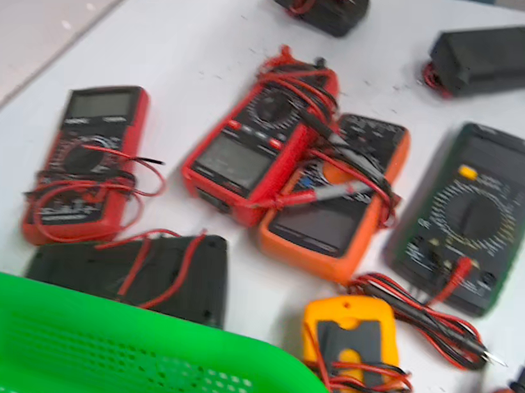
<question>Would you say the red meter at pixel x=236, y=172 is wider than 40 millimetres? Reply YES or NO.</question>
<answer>YES</answer>
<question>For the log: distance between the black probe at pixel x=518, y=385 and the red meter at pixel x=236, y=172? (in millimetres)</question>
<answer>I'd say 246 millimetres.</answer>
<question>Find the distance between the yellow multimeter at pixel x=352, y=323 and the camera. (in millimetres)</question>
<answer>It's 293 millimetres away.</answer>
